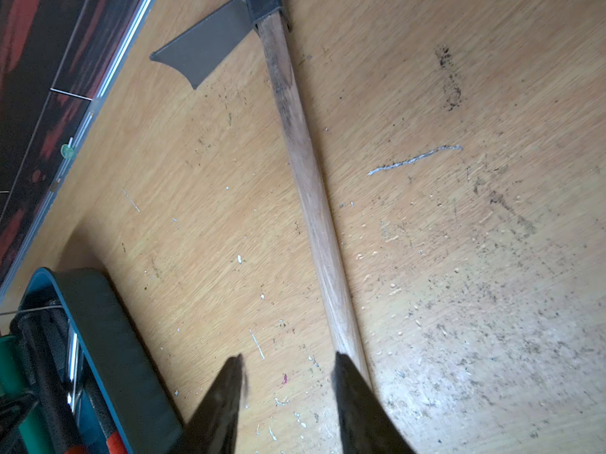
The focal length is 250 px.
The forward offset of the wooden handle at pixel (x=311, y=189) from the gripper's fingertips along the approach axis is 13.9 centimetres.
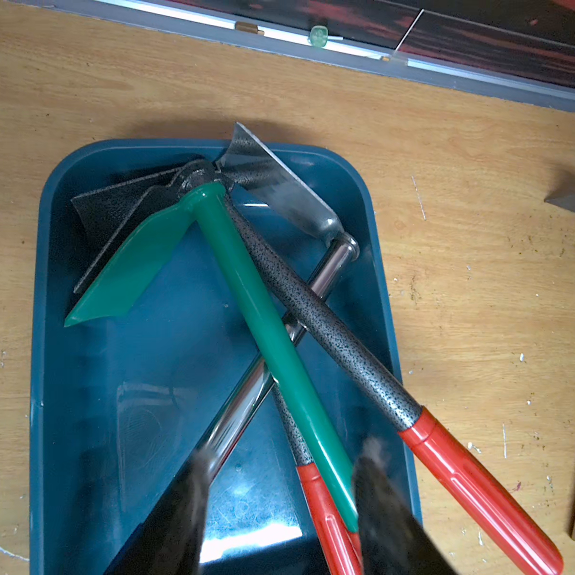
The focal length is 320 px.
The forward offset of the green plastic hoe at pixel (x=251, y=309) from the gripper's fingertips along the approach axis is 12.3 centimetres.
